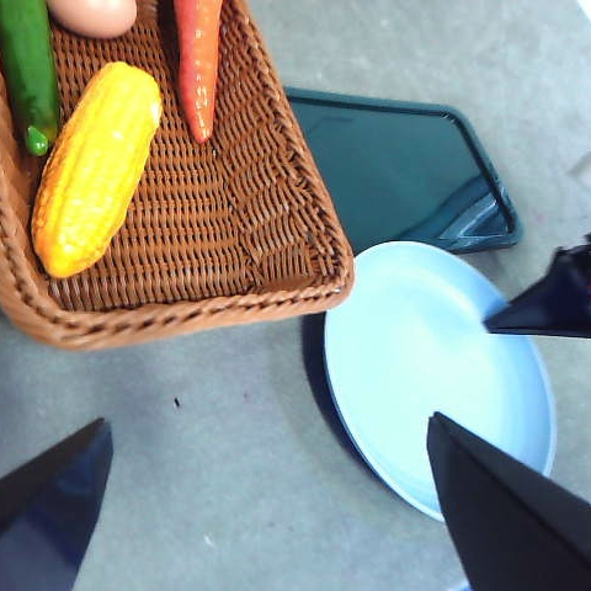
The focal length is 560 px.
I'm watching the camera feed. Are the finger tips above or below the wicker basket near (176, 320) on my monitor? Below.
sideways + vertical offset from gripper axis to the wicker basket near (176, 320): Left 45mm / down 31mm.
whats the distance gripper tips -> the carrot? 314mm.
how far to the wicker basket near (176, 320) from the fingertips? 146mm.
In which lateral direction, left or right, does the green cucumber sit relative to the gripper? Left.
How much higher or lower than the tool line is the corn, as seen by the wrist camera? Up 33mm.
